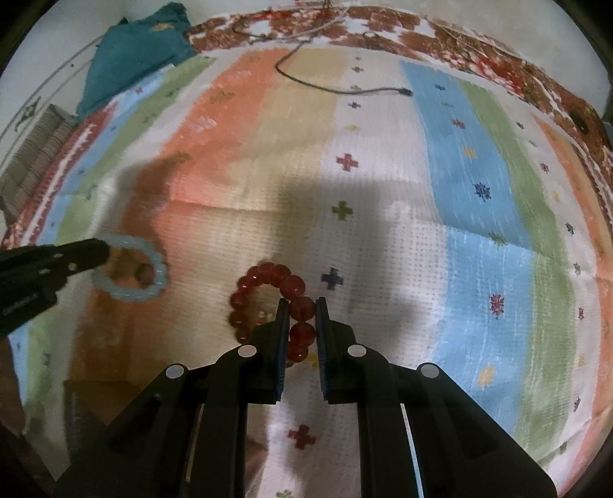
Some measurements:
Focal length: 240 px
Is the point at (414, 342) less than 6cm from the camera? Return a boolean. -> False
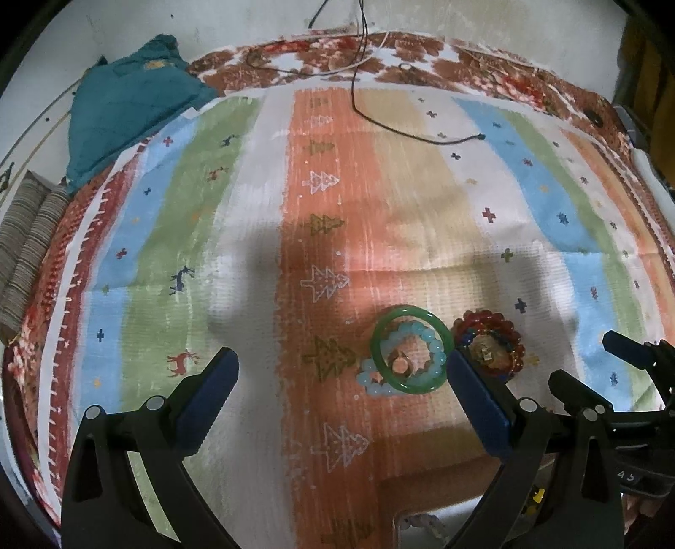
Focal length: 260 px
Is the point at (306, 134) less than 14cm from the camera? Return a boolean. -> False
